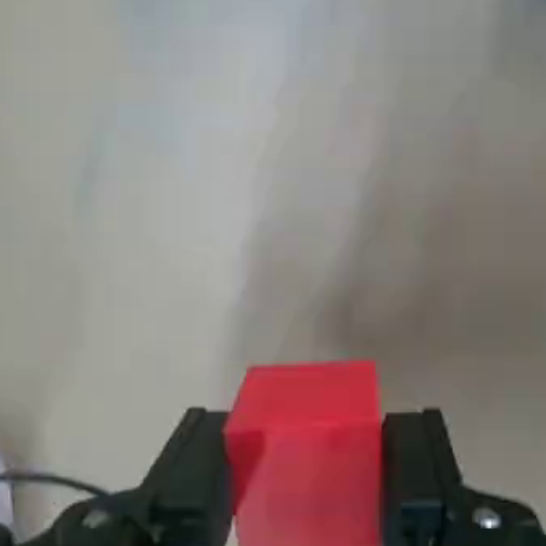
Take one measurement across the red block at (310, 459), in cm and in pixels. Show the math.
Real span ≈ 3.0 cm
Opposite edges: (231, 463), (379, 457)
Apparent span = √((379 - 231)² + (463 - 457)²) = 148 px
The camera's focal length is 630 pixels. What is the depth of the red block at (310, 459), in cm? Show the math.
Distance = focal length · real span / apparent span = 630 · 3.0 / 148 = 12.8 cm
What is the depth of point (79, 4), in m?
0.241
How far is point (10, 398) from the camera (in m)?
0.263
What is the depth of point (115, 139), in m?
0.248
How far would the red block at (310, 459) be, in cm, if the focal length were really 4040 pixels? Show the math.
Distance = focal length · real span / apparent span = 4040 · 3.0 / 148 = 81.9 cm
